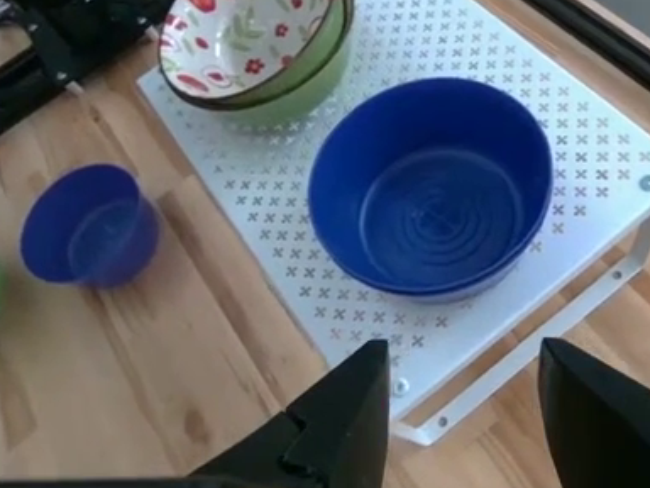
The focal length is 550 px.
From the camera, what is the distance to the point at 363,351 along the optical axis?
0.098m

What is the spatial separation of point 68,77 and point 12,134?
96mm

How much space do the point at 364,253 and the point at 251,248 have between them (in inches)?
3.13

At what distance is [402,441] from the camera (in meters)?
0.392

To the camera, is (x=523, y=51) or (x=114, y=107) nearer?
(x=523, y=51)

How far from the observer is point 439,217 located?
0.965 ft

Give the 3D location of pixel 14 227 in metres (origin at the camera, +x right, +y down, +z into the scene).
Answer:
(-0.316, -0.015, 0.629)

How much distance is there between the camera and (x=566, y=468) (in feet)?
0.273

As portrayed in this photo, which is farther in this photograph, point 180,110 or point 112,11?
point 112,11

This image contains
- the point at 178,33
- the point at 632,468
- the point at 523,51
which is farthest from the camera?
the point at 178,33

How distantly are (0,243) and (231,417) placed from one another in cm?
34.0

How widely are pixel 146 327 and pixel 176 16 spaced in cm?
27.3

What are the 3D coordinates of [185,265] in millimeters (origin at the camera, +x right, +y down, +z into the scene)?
(-124, 20, 531)

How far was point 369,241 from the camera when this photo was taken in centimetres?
29.9

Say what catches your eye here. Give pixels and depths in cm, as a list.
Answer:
- blue bowl (429, 183): 30.4 cm

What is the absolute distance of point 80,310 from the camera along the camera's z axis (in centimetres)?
55.0

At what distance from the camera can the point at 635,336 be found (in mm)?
361

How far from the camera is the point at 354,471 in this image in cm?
7.1
